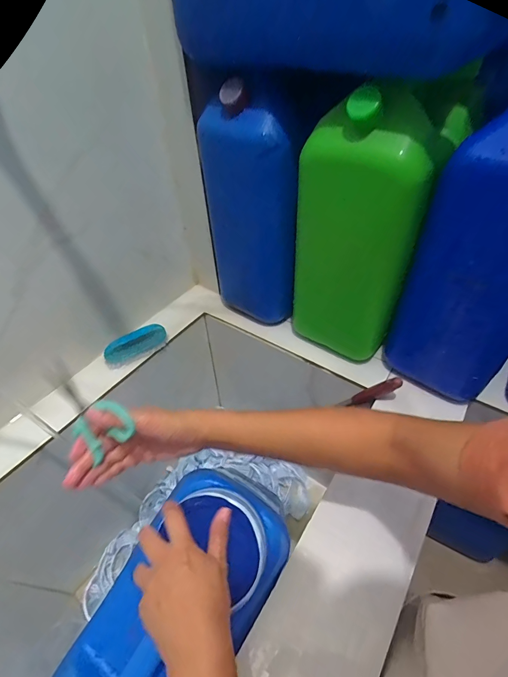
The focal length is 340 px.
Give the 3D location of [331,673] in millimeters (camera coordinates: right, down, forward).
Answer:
(85, 368, 377)

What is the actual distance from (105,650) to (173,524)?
0.198m

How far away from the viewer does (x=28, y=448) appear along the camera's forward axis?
0.548 m

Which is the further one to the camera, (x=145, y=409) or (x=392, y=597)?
(x=392, y=597)

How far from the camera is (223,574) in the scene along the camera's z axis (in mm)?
333

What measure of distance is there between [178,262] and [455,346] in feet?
1.934

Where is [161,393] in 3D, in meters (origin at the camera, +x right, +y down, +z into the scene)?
(-0.246, 0.146, 0.908)

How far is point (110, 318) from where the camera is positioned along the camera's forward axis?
2.185ft

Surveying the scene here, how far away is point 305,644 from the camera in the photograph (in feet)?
1.291

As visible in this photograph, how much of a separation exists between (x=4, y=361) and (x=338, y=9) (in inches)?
26.46

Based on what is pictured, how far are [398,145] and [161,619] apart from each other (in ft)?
1.740

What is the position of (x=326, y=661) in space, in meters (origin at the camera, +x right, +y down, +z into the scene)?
(0.081, 0.362, 0.384)

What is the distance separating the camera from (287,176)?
18.96 inches

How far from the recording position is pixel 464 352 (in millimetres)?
509

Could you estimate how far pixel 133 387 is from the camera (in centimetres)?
89.3

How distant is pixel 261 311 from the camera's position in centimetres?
69.2

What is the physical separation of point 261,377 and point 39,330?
0.485 meters

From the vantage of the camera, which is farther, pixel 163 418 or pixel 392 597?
pixel 392 597

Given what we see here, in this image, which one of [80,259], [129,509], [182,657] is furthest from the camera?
[129,509]

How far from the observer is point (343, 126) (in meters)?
0.406

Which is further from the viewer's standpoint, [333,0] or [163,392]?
[163,392]

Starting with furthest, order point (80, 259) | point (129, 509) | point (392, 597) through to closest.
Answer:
point (129, 509), point (80, 259), point (392, 597)

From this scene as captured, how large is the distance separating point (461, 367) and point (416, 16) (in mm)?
437
